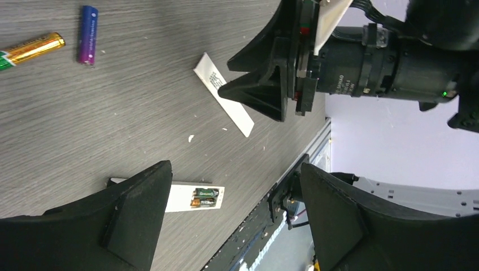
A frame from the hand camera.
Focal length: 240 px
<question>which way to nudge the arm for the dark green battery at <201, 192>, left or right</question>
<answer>Left.</answer>
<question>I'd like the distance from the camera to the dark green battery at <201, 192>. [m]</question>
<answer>0.29 m.</answer>
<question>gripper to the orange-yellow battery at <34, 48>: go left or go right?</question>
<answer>Left.</answer>
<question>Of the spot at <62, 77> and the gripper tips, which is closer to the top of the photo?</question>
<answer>The spot at <62, 77>.</answer>
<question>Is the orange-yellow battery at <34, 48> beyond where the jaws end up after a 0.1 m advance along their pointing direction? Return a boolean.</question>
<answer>False</answer>
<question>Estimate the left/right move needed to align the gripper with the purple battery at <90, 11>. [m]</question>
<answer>0.11 m to the left.</answer>
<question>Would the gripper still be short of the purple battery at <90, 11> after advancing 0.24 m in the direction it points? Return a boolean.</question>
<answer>False</answer>
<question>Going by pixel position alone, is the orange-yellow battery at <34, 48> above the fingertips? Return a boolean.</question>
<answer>True.</answer>
